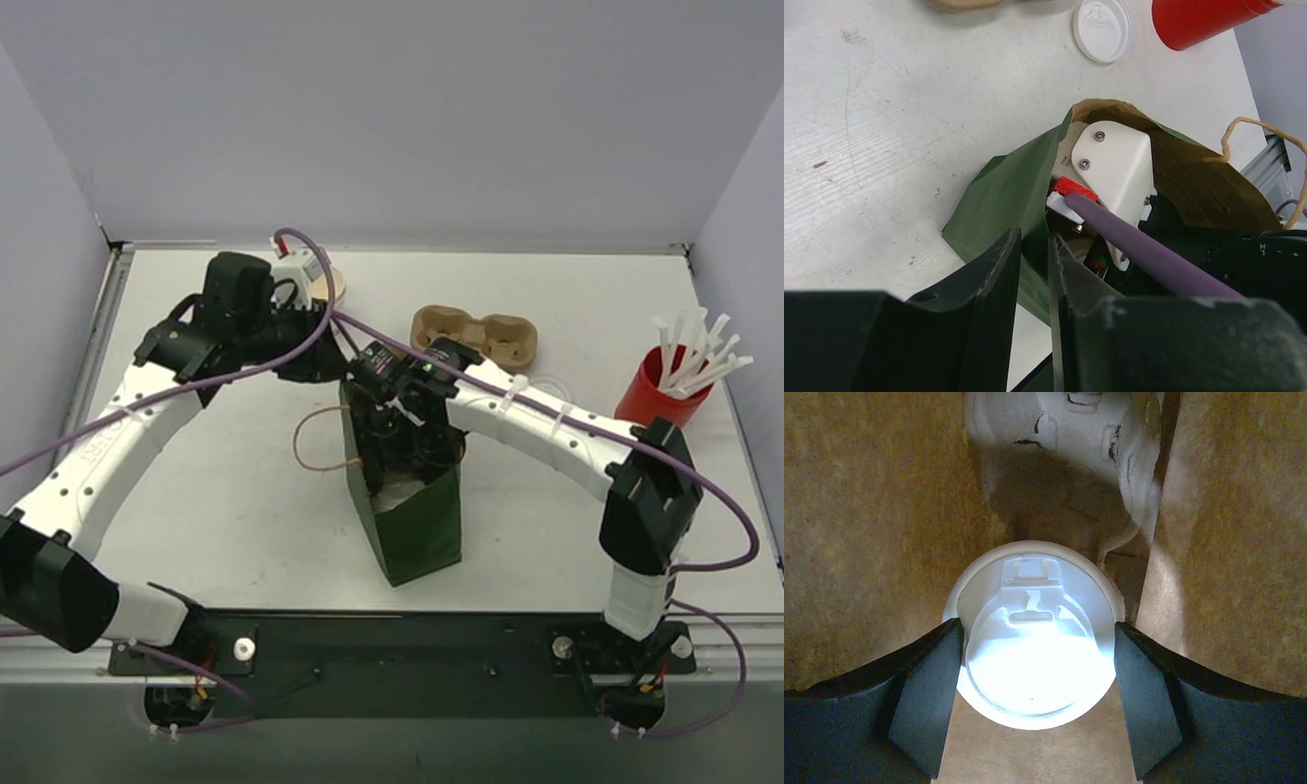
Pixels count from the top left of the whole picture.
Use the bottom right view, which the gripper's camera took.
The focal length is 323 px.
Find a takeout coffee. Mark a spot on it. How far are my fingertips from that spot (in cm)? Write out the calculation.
Where the fingertips would meet: at (1037, 627), depth ≈ 14.9 cm
Takeout coffee: at (1032, 653), depth ≈ 12.9 cm
Forward = object depth - fingertip depth = 12.9 - 14.9 = -2.0 cm
Right of the fingertips ≈ -0.1 cm
Down from the fingertips ≈ 0.8 cm
Total distance = sqrt(forward^2 + right^2 + down^2) = sqrt((-2.0)^2 + (-0.1)^2 + 0.8^2) = 2.2 cm
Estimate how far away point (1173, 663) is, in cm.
8.5
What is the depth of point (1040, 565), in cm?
12.9
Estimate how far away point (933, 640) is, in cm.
10.1
